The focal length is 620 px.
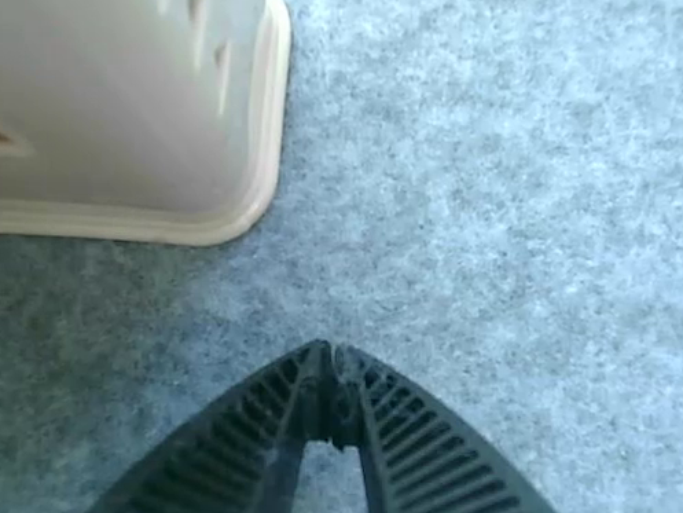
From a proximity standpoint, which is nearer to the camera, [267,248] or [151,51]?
[151,51]

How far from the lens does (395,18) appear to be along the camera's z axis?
0.529 ft

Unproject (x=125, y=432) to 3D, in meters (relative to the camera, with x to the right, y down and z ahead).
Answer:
(-0.049, 0.040, 0.145)

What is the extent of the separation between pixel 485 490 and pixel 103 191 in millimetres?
93

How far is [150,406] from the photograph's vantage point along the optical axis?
0.477ft

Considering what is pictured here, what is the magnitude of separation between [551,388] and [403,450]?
0.206 feet

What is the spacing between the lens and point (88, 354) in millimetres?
149

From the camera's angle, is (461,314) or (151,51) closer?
(151,51)

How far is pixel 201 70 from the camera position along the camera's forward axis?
0.10 meters

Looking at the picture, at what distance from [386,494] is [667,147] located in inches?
4.62

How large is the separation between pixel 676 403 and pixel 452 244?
6.2 cm

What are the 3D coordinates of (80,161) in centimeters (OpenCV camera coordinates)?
(-4.3, -1.6, 10.4)

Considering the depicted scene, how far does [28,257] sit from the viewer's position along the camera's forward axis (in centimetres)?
15.4

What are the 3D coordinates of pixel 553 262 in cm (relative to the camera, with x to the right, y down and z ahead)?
(5.1, 0.1, 14.7)

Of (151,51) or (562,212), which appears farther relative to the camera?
(562,212)

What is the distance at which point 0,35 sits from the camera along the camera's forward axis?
2.54 inches

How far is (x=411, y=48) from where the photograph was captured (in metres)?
0.16

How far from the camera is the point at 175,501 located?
8.1cm

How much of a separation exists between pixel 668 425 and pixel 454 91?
0.09 metres

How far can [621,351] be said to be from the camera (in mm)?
142
